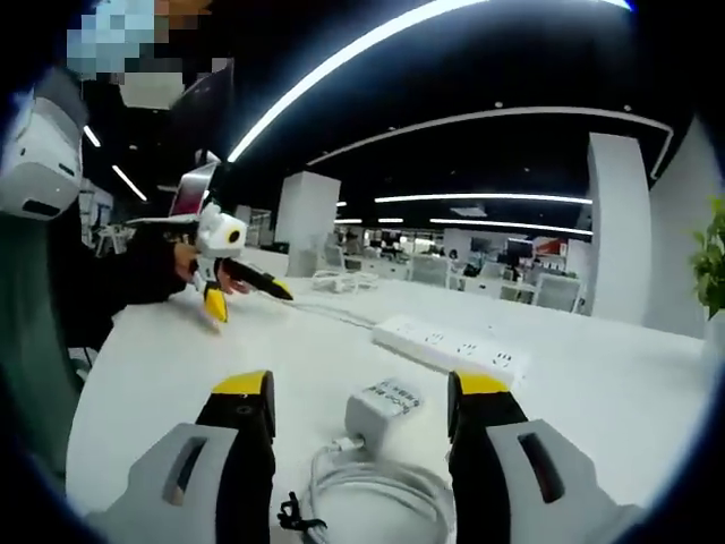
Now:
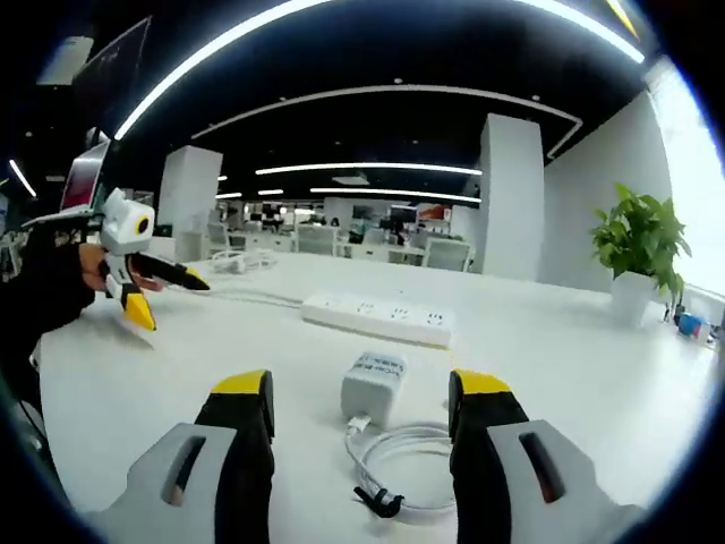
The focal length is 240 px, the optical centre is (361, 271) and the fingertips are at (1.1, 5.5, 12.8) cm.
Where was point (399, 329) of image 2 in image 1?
[460, 365]
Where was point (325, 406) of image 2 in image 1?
[335, 421]
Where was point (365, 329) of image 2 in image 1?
[426, 359]
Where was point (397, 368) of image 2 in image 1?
[410, 401]
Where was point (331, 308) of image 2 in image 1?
[399, 334]
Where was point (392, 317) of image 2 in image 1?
[457, 352]
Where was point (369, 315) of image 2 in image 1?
[435, 346]
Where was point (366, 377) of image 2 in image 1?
[370, 402]
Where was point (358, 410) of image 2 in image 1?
[356, 432]
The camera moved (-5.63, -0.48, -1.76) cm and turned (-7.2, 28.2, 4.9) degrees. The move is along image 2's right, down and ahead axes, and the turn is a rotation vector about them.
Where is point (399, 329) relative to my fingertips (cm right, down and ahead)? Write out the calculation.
In image 1: (460, 365)
Lens distortion: too large to triangulate
Depth ≈ 29.0 cm
Right of the camera ≈ 4.7 cm
Down from the camera ≈ 7.2 cm
Offset = (right, down, depth) - fingertips = (4.7, 7.2, 29.0) - (1.1, 5.5, 12.8) = (3.6, 1.7, 16.2) cm
Between the fingers? no
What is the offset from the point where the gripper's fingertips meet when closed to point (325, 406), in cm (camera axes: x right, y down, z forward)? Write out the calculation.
In image 1: (335, 421)
Lens distortion: significant, but it mostly cancels in the depth
Without the rotation = (335, 421) rotated by (7.2, -28.2, -4.9) degrees = (219, 411)
Shift in x = 219 - 325 = -106 px
Pixels from centre = 219 - 361 = -142 px
Depth = (focal length · move right - pixels from centre · move ahead) / shift = (240 · (-5.63) - (-142) · (-1.76)) / (-106) = (-1351.2 - 249.92) / (-106) = -1601.12 / (-106) = 15.1 cm
Right of the camera ≈ -2.5 cm
Down from the camera ≈ 9.6 cm
Offset = (right, down, depth) - fingertips = (-2.5, 9.6, 15.1) - (1.1, 5.5, 12.8) = (-3.6, 4.1, 2.3) cm
Between the fingers? no
